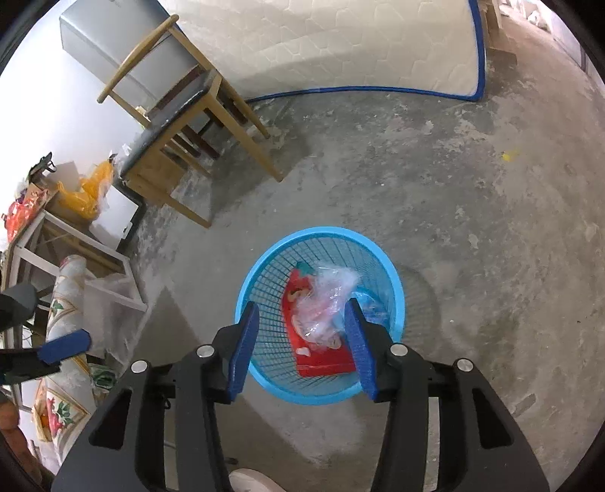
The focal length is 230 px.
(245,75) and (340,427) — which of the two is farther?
(245,75)

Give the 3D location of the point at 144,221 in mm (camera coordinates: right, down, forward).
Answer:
(-1045, -195, 1305)

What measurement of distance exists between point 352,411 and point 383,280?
11.73 inches

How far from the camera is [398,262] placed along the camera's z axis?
47.7cm

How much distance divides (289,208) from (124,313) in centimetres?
101.9

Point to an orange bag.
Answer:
[91, 189]

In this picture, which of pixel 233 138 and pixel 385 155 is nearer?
pixel 385 155

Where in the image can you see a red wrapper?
(325, 363)

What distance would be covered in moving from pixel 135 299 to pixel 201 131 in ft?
3.62

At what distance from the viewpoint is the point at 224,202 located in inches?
34.66

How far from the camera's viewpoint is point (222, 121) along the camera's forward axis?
53.2 centimetres

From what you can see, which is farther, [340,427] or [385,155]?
[385,155]

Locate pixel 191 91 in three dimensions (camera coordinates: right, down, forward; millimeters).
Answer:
(-312, -457, 499)

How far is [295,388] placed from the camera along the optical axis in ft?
0.96

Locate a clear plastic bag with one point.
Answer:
(325, 299)

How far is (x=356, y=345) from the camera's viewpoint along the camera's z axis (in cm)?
9.4

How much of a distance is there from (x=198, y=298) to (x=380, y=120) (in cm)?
87.1

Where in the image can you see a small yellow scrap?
[509,155]

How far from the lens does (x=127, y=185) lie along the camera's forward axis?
3.429ft

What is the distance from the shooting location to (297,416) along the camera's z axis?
1.431 ft

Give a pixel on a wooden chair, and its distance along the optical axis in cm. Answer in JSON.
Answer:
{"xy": [182, 114], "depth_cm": 47.0}

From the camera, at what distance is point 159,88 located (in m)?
0.99
